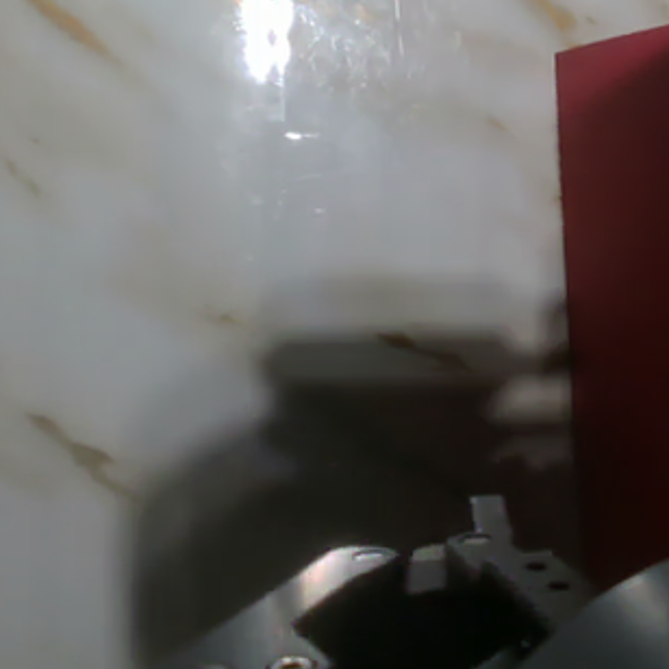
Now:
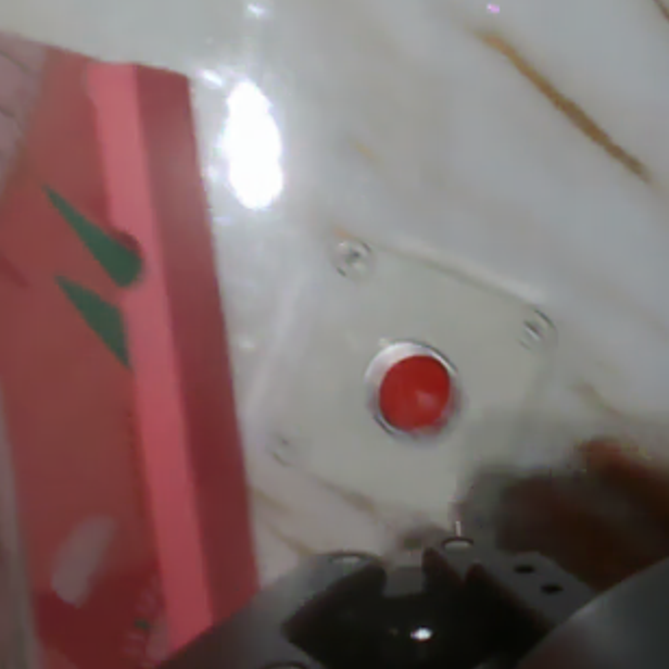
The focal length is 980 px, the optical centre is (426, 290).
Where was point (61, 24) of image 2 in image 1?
out of view
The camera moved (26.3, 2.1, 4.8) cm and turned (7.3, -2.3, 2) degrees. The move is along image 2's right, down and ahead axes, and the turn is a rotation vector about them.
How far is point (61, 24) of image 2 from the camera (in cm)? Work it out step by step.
In image 1: out of view, so can't triangulate
Estimated depth ≈ 37.8 cm
